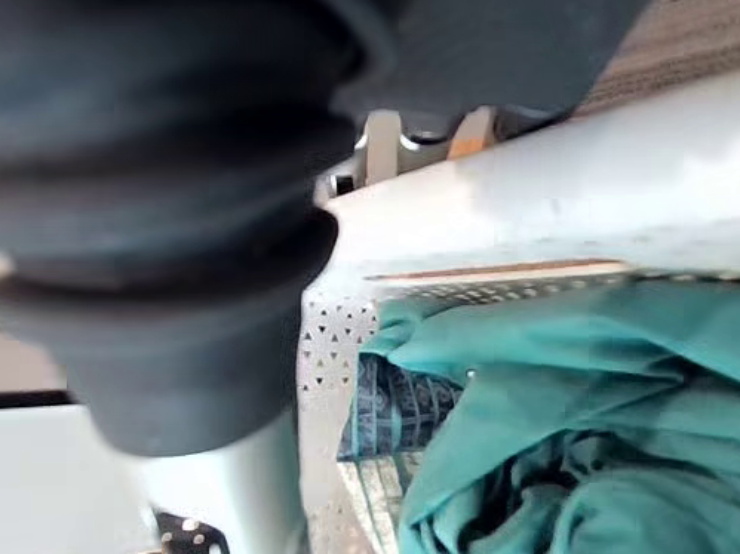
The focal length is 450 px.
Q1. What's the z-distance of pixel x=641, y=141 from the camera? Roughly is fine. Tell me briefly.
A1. Roughly 0.07 m.

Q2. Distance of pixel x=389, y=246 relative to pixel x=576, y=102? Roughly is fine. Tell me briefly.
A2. About 0.07 m, straight-line.

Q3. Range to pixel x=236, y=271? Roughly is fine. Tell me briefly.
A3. The camera is 0.05 m from pixel x=236, y=271.

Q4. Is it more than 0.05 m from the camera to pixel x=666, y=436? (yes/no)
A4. yes

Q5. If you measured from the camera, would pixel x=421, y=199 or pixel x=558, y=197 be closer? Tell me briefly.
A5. Should be pixel x=558, y=197.

